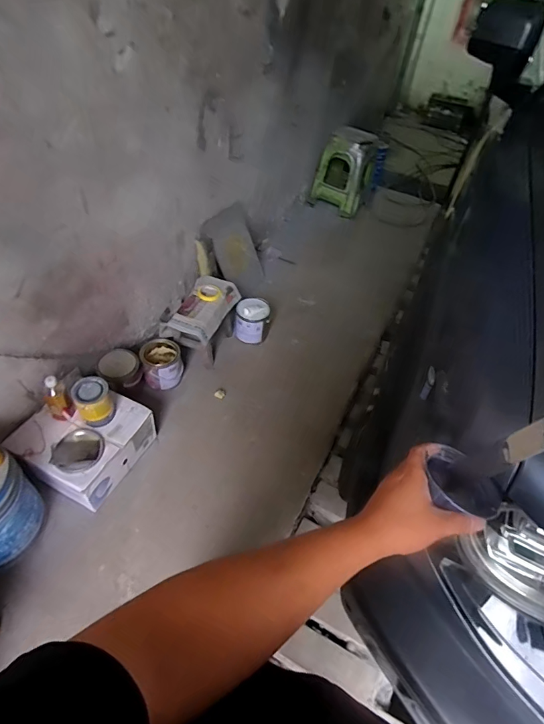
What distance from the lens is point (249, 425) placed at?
5.139 ft

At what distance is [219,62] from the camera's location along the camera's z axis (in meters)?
1.585

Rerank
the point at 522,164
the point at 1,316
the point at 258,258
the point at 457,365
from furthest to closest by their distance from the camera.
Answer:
1. the point at 258,258
2. the point at 1,316
3. the point at 522,164
4. the point at 457,365

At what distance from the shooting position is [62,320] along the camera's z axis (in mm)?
1282

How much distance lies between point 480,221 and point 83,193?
111.1 cm

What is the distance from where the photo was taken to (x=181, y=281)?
186.2cm

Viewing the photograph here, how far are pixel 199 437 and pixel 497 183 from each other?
128.1 cm

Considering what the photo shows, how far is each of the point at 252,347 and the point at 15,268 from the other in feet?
3.528

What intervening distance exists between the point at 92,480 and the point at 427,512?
1095mm

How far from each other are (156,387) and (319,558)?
133.1 centimetres

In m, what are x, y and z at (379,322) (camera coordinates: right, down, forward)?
(0.497, -0.184, 1.824)

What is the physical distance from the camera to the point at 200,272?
1.945m

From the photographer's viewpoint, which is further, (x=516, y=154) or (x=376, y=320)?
(x=376, y=320)

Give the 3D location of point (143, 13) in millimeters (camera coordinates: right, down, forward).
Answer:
(-383, -1042, 1180)

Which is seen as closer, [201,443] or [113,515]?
[113,515]

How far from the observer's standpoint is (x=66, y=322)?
1.301m

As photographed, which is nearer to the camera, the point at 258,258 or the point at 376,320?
the point at 376,320

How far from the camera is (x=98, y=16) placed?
1035 mm

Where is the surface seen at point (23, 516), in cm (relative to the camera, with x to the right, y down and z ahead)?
(-68.5, 42.6, 108.9)

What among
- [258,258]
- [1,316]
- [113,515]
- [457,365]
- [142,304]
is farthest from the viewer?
[258,258]

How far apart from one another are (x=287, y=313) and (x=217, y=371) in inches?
21.64

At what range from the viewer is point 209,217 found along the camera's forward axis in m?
1.856

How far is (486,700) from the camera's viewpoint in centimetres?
61.3
